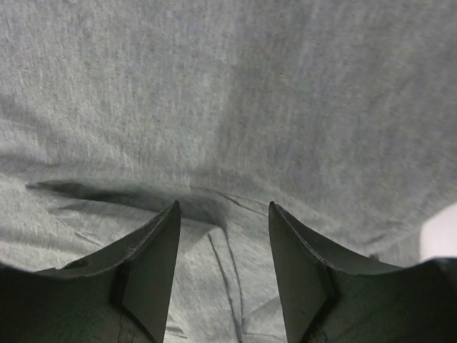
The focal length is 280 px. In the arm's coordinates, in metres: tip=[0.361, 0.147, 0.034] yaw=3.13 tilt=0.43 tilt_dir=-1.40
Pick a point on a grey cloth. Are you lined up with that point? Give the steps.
Grey cloth: pixel (226, 107)
Spot straight below the gripper: (226, 190)
Offset right in the picture ≈ 0.000 m
Offset up in the picture ≈ 0.050 m
Picture right, in the arm's axes = (cos(yaw), sin(yaw)) = (cos(3.13), sin(3.13)) = (-1.000, 0.012)
Picture up, in the arm's axes = (-sin(yaw), cos(yaw)) = (-0.012, -1.000)
Move = offset right × picture right + offset up × picture up = 0.000 × (-1.000, 0.012) + 0.050 × (-0.012, -1.000) = (-0.001, -0.050) m
Goal = tip + move = (0.361, 0.147) + (-0.001, -0.050) = (0.360, 0.097) m
Distance to move = √((-0.001)² + (-0.050)²) = 0.050 m
Lined up (within 0.02 m)? 0.050 ≥ 0.02, so no
